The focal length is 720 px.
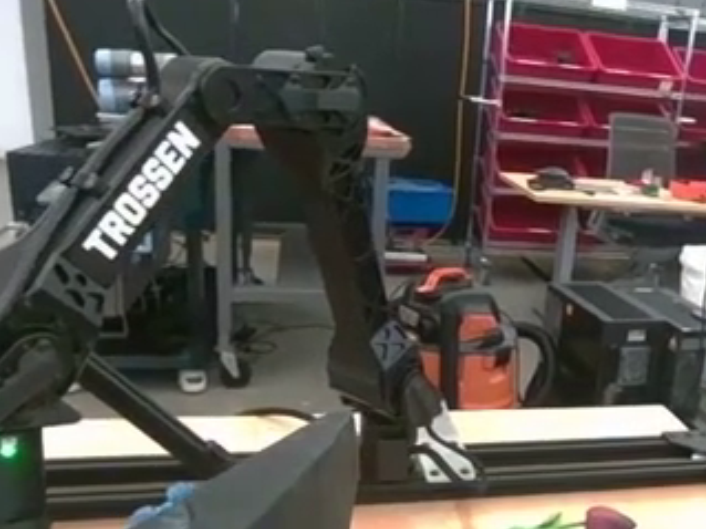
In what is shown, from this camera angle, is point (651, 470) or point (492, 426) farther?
point (492, 426)

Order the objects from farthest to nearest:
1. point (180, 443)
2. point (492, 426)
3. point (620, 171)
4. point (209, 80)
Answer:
point (620, 171) > point (492, 426) > point (180, 443) > point (209, 80)

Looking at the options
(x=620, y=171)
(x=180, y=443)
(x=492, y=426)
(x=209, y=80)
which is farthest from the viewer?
(x=620, y=171)

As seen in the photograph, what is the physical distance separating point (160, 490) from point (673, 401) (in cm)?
200.9

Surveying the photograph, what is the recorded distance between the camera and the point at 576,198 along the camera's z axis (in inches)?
124.11

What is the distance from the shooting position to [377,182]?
2724 millimetres

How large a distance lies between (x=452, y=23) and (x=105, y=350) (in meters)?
2.837

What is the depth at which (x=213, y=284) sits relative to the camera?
2.918 metres

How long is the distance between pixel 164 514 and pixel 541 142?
3.973 meters

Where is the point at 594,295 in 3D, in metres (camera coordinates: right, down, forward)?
(0.866, 0.109, 2.466)

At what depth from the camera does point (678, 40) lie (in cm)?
434.1

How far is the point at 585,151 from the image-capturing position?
383.1 cm

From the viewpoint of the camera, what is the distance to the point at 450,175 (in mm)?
4510

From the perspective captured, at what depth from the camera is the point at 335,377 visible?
65.9 centimetres

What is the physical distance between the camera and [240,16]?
449.2 centimetres

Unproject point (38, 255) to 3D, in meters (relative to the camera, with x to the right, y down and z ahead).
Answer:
(-0.162, -0.003, 0.411)

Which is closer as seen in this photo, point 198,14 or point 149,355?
point 149,355

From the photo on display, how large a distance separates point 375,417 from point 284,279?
7.852ft

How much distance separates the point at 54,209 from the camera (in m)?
0.430

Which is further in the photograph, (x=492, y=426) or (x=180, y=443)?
(x=492, y=426)

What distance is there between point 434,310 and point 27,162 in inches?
56.58

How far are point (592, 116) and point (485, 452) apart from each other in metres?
3.640

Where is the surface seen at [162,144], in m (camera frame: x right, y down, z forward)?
(-0.109, -0.070, 0.455)
